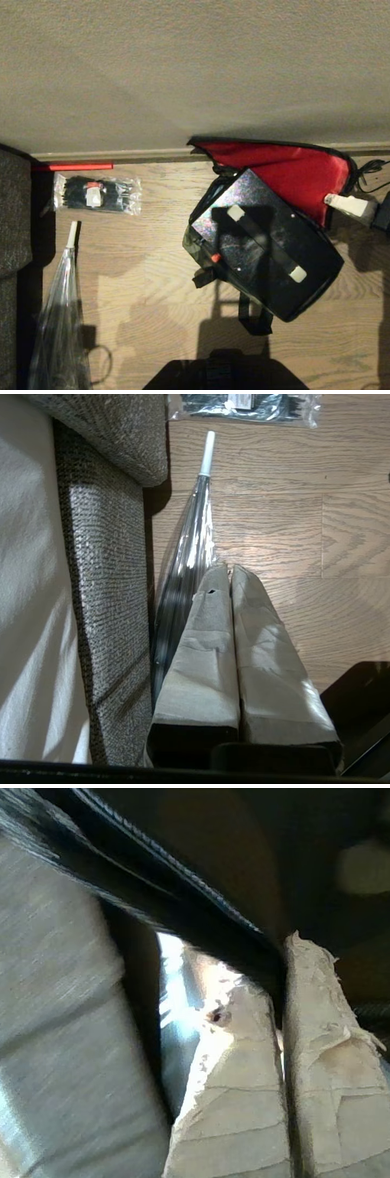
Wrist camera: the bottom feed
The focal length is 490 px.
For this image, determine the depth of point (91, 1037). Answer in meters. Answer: 0.727 m
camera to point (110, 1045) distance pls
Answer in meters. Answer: 0.741 m
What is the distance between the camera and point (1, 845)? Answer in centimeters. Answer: 62.2 cm
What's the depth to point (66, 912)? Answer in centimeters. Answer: 66.8 cm
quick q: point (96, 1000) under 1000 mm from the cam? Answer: Yes
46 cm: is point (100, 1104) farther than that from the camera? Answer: Yes
